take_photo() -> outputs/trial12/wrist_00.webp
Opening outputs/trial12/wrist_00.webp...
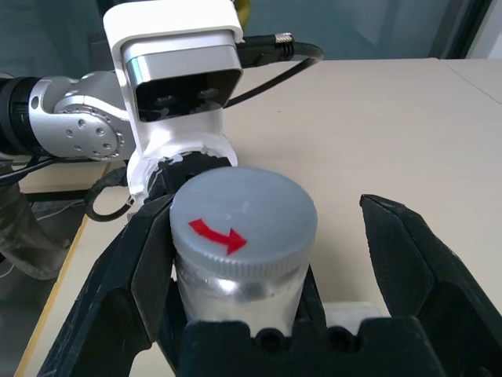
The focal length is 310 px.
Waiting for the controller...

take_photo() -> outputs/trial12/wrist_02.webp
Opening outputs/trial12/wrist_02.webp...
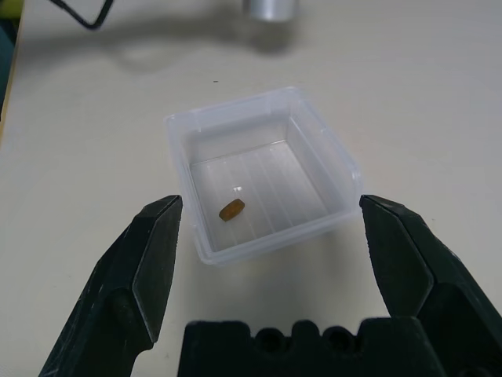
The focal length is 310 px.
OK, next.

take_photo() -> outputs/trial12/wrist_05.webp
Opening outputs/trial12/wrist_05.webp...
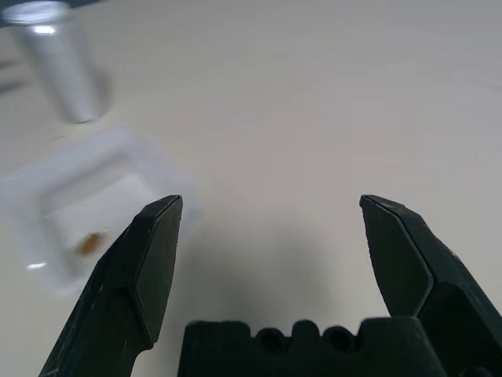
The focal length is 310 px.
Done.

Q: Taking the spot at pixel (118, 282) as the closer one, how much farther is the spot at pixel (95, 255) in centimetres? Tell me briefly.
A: 11.7 cm.
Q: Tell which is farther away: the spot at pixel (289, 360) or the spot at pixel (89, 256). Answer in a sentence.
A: The spot at pixel (89, 256) is the farther one.
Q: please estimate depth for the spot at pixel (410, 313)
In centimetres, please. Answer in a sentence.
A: The spot at pixel (410, 313) sits about 8.4 cm away.
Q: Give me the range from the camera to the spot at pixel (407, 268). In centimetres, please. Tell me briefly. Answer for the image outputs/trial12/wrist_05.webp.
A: About 8.6 cm.
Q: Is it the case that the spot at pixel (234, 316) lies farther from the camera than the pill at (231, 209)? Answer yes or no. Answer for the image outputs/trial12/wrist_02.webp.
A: no
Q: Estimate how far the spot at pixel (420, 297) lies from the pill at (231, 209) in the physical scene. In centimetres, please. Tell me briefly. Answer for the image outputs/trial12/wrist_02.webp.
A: 13.9 cm
